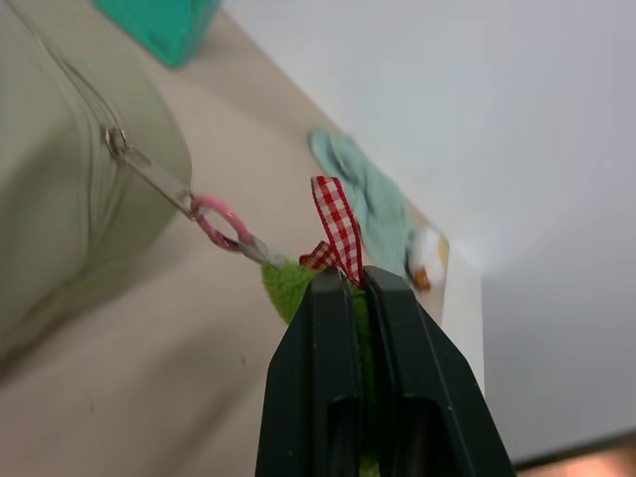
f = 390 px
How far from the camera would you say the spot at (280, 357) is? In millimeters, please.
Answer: 67 mm
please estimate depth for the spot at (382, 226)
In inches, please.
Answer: 20.8 in
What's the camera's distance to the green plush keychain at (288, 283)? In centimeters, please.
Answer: 10.3 cm
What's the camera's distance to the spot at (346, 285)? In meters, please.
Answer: 0.081 m
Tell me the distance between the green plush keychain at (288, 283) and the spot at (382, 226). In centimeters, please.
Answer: 43.6 cm
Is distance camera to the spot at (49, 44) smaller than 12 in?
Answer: yes
